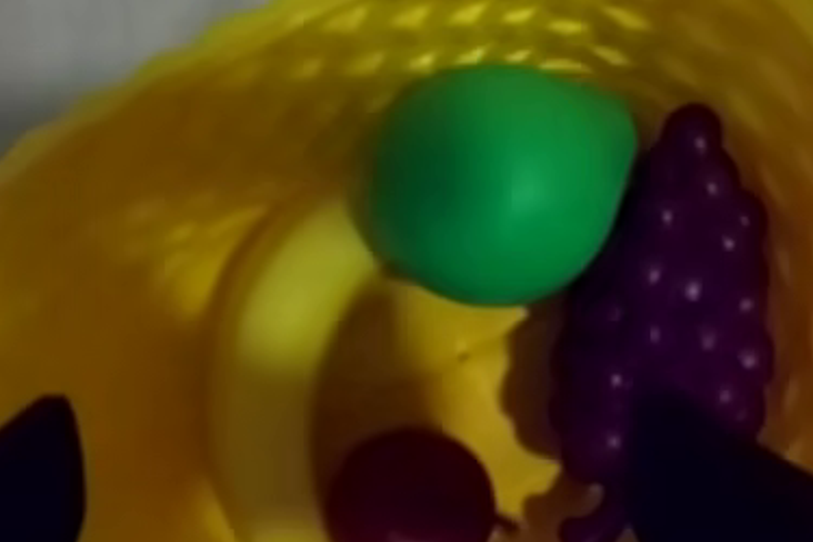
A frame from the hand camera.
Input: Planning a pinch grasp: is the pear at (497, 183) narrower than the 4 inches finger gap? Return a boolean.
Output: true
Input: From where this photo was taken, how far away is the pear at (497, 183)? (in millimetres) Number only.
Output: 206
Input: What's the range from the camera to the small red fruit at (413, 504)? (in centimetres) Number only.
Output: 22.6
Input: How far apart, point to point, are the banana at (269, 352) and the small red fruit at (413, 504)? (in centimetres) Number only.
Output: 6.1
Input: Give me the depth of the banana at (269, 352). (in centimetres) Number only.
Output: 24.2
